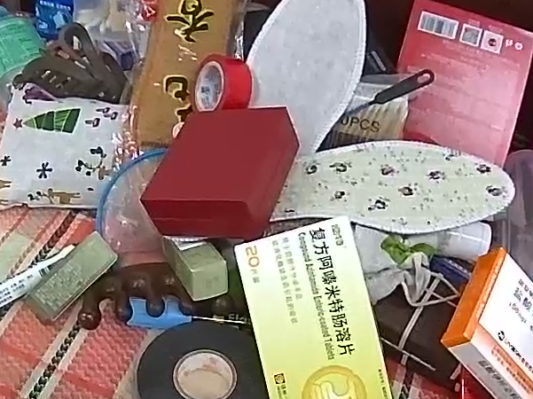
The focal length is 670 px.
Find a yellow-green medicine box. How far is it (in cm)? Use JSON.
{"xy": [310, 332], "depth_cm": 35.1}
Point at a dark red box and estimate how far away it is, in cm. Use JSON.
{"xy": [223, 171], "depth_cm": 37.6}
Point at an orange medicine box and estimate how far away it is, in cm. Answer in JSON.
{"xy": [519, 355], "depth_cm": 31.7}
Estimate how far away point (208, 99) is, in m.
0.447
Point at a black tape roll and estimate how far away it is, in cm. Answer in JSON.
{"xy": [201, 384], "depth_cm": 38.2}
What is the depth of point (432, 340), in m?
0.377
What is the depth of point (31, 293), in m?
0.400
